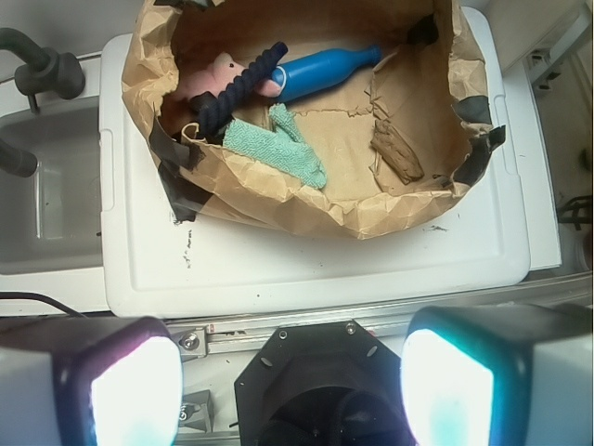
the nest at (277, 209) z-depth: 19.4 cm
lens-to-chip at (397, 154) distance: 28.4 cm
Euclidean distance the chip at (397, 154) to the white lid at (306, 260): 13.2 cm
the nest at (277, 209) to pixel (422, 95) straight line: 21.7 cm
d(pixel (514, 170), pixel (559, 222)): 7.6 cm
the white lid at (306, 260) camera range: 29.9 cm
